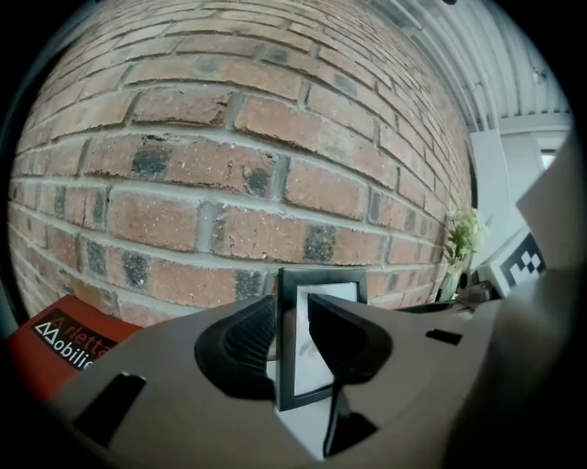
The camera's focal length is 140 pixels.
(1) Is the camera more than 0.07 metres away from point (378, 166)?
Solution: Yes.
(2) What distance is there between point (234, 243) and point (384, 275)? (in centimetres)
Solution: Roughly 22.9 centimetres.
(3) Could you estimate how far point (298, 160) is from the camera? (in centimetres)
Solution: Roughly 13.0 centimetres.
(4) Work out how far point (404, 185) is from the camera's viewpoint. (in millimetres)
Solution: It's about 191 millimetres away.
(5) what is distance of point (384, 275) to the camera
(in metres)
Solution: Somewhere near 0.198 metres.
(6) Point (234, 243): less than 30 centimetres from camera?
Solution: Yes.
